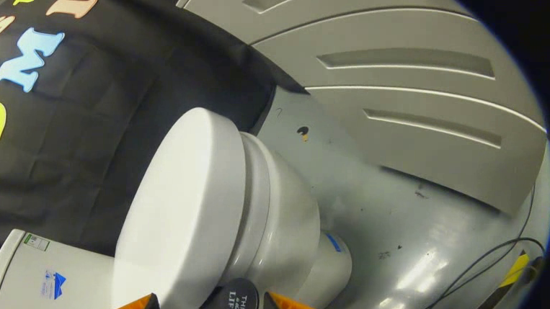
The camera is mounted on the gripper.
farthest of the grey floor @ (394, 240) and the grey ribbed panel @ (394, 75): The grey floor.
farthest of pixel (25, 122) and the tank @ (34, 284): Pixel (25, 122).
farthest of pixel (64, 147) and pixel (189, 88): Pixel (189, 88).
